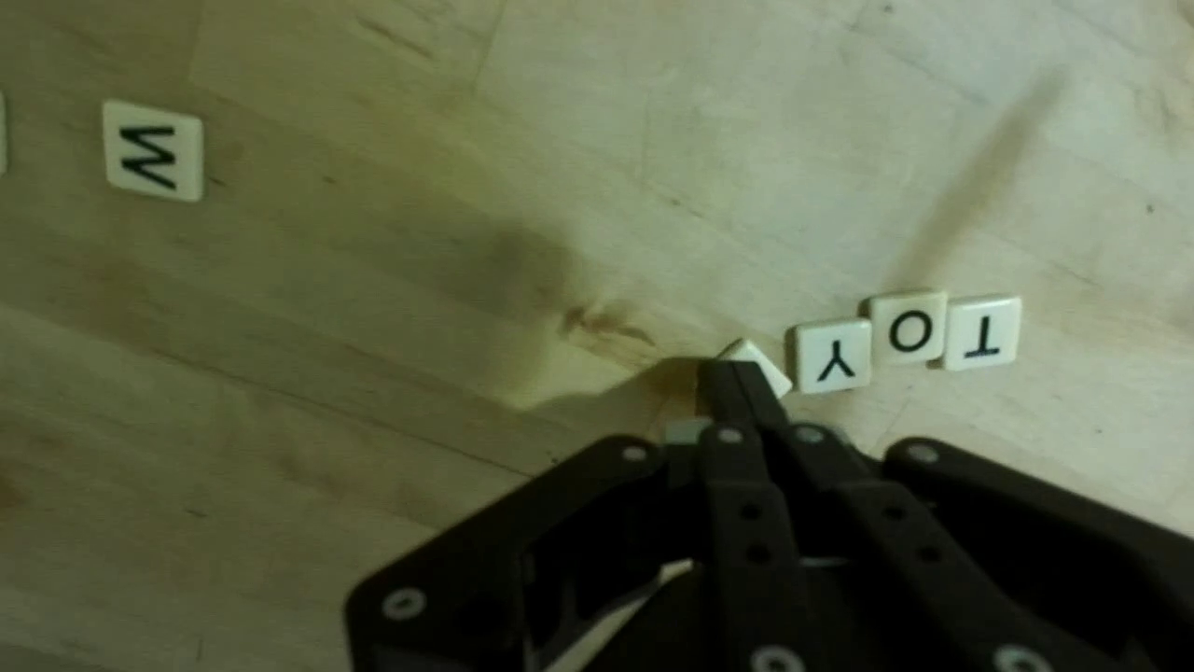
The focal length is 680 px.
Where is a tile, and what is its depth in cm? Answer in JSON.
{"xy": [151, 136], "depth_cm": 14.7}
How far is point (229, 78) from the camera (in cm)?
14.7
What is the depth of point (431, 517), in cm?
19.6
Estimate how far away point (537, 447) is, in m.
0.188
